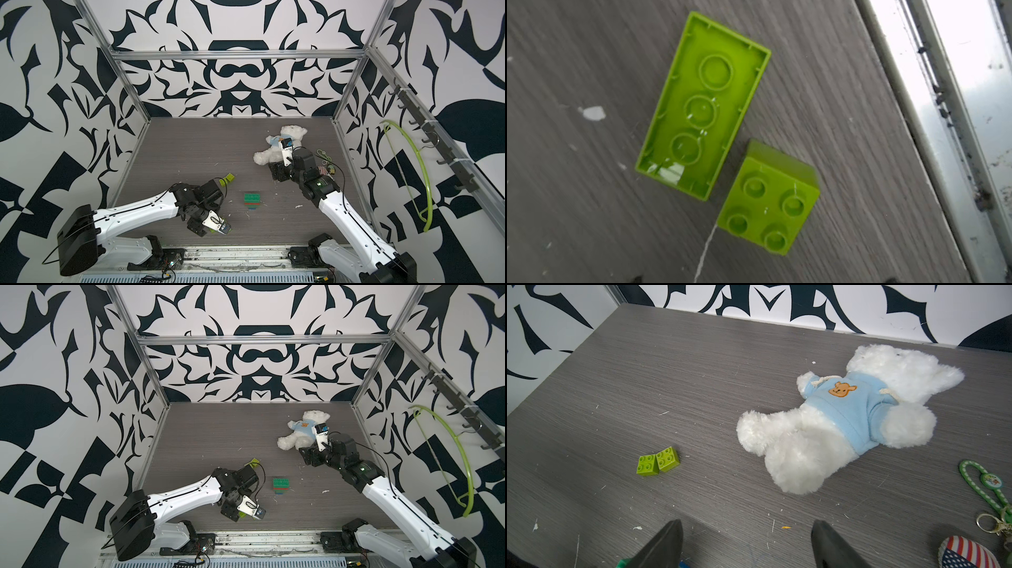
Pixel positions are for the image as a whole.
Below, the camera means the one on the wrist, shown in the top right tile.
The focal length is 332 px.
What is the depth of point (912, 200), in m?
0.147
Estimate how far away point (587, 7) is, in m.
0.132
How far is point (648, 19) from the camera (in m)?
0.132
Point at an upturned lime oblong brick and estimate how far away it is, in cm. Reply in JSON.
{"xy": [703, 106], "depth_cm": 13.1}
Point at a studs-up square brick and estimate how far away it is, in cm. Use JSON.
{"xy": [767, 197], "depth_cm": 12.8}
